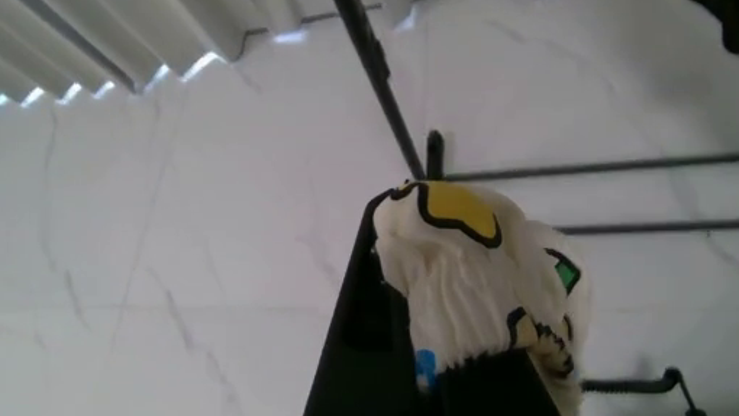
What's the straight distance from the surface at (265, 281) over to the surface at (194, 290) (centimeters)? 20.2 centimetres
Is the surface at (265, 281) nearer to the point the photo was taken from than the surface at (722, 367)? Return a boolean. false
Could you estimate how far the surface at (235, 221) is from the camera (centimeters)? 124.7 centimetres
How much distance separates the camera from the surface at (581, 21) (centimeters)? 119.7 centimetres
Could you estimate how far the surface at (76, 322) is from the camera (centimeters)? 126.4 centimetres
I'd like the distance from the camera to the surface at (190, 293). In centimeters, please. 119.1 centimetres
